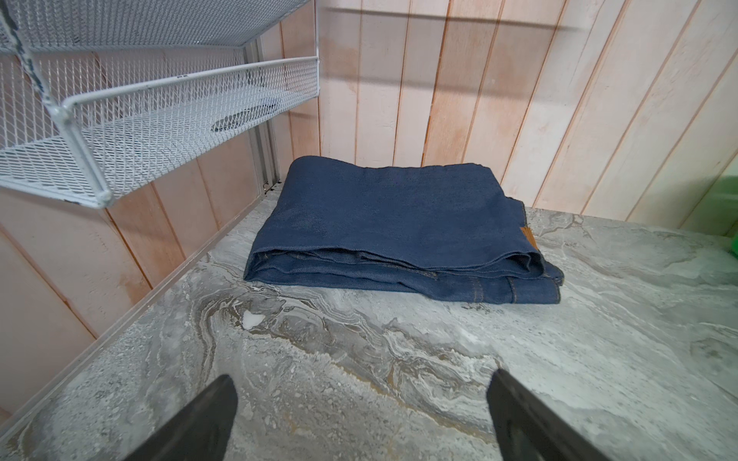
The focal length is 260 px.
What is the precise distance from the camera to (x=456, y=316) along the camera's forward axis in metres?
0.258

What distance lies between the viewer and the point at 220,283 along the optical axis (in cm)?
27.7

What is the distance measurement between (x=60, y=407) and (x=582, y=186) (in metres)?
0.650

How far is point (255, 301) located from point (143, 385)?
0.098m

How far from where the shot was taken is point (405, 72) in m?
0.392

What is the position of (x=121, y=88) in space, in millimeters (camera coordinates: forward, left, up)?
(130, 120, 71)

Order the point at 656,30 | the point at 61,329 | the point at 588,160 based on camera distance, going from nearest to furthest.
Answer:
the point at 61,329 < the point at 656,30 < the point at 588,160

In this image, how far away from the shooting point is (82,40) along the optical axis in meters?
0.202

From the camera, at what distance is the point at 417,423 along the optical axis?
0.597ft

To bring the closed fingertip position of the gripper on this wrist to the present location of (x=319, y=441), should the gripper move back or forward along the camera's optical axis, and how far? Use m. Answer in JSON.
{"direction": "forward", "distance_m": 0.078}

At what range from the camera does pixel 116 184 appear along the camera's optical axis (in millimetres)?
139

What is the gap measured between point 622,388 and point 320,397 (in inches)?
9.45

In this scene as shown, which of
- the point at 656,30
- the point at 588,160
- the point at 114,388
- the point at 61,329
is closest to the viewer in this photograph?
the point at 114,388

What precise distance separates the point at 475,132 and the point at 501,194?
0.118 m

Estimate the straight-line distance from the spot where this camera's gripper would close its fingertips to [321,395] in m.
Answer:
0.120

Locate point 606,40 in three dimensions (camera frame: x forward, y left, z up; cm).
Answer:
(33.0, -31.4, 23.6)

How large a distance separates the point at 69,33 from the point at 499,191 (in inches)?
17.66

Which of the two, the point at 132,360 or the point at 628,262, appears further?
the point at 628,262

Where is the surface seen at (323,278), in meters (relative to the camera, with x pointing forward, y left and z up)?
(0.286, 0.042, -0.042)

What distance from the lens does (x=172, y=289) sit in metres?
0.266

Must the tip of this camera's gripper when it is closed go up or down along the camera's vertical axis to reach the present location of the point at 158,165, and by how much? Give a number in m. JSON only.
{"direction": "up", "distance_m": 0.093}

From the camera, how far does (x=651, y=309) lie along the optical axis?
0.889ft

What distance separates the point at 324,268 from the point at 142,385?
0.546 ft

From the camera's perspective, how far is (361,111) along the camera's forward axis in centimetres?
43.3

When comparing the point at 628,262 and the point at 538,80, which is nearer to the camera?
the point at 628,262

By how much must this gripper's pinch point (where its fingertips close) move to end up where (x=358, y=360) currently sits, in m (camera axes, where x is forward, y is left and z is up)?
(0.122, 0.001, -0.044)

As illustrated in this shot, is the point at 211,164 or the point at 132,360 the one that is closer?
the point at 132,360
